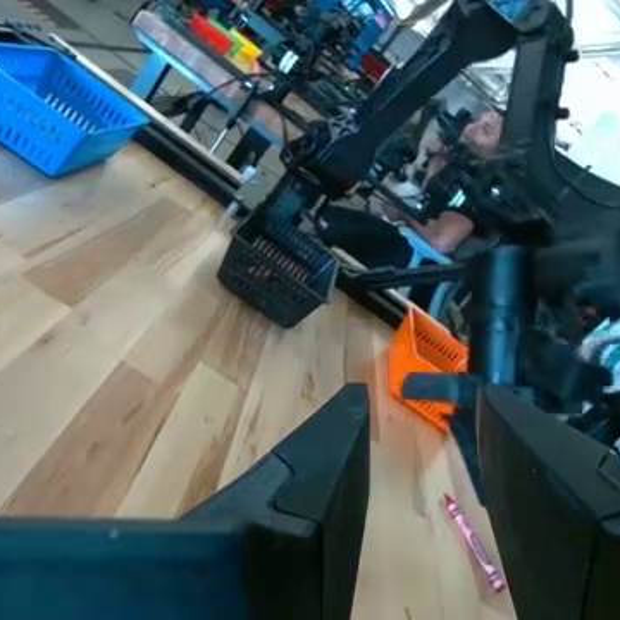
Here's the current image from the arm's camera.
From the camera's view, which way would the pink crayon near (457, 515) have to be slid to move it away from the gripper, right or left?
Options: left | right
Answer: right
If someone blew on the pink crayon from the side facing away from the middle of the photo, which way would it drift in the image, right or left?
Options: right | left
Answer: left
